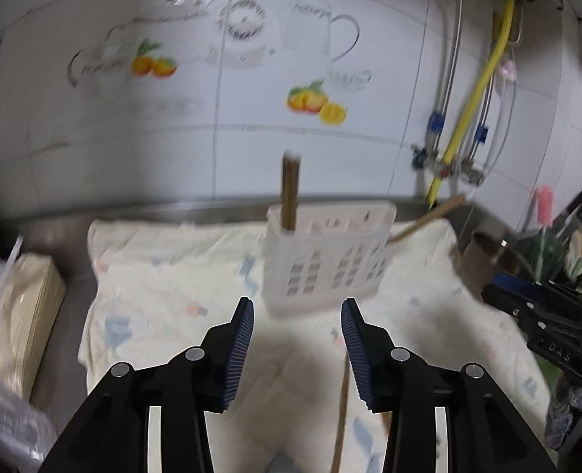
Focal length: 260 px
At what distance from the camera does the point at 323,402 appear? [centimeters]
It's roughly 25.0 centimeters from the lens.
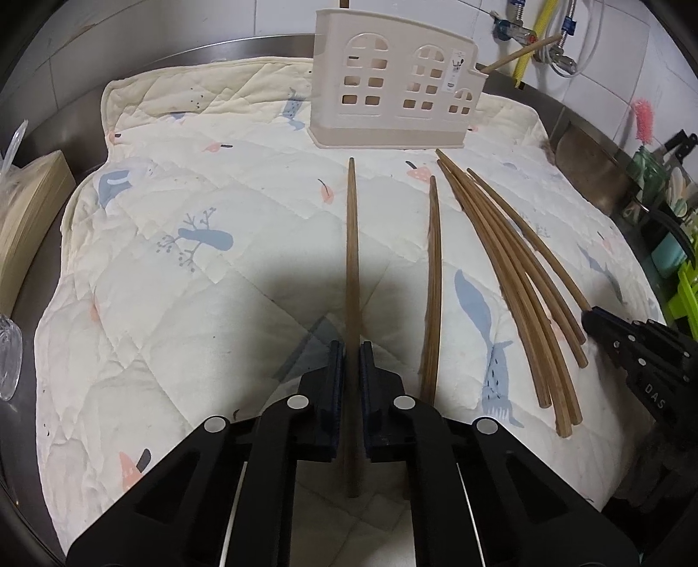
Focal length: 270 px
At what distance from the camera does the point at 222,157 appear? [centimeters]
It's roughly 21.6 centimeters from the lens.
